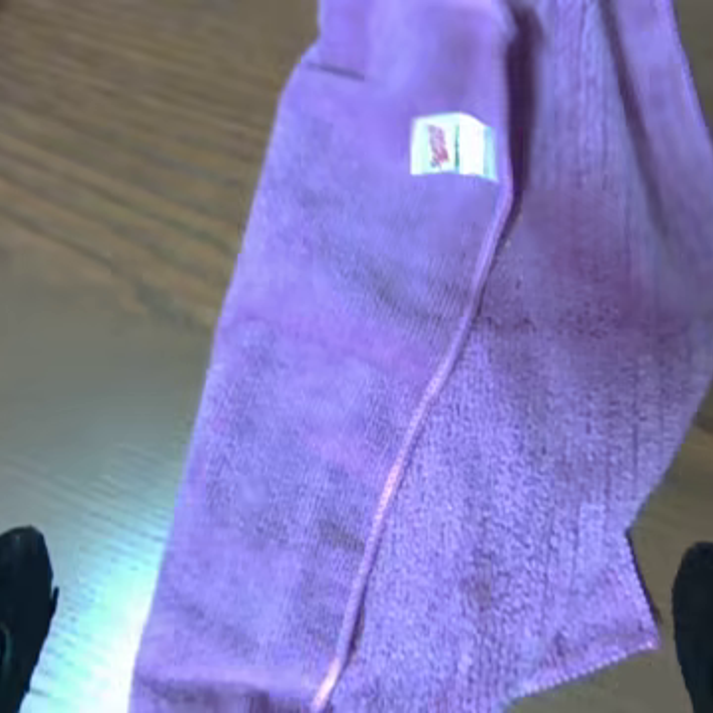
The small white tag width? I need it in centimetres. 3.2
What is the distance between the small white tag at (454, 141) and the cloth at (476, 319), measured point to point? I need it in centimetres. 7.1
